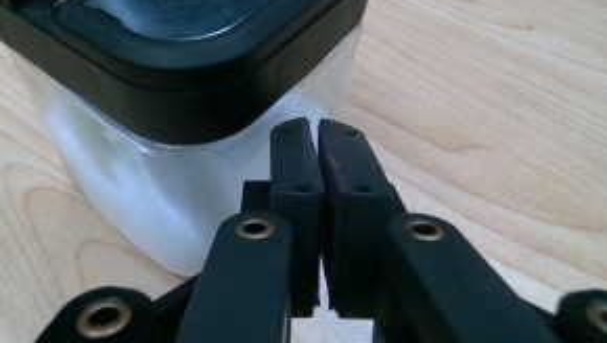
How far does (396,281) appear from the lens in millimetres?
71

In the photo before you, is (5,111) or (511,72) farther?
(511,72)

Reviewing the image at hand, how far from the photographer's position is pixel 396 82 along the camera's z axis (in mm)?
199

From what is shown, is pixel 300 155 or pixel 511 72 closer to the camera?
pixel 300 155

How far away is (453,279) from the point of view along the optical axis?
0.209ft

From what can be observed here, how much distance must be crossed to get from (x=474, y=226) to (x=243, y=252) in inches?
4.44

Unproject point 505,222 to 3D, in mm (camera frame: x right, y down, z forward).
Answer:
(69, 17, 162)

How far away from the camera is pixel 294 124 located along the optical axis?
104 mm

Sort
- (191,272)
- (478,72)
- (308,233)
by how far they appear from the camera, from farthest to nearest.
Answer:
(478,72)
(191,272)
(308,233)

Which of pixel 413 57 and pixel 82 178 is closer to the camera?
pixel 82 178

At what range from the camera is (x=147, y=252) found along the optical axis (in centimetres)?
13.8

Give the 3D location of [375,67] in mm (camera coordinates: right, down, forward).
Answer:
(32, -47, 204)

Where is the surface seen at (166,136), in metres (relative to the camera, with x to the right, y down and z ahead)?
(-0.031, -0.008, 0.099)

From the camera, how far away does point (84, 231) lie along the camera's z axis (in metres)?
0.141

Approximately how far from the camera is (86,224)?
14.2 centimetres

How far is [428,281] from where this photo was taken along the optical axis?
0.063 metres

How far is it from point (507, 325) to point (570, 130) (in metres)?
0.165

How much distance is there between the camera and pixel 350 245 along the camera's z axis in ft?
0.264

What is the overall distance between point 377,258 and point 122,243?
0.304 feet

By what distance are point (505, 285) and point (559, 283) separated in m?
0.104

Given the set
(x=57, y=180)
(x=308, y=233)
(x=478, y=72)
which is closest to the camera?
(x=308, y=233)

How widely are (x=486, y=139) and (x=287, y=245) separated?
0.139 m

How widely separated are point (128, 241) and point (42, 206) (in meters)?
0.033
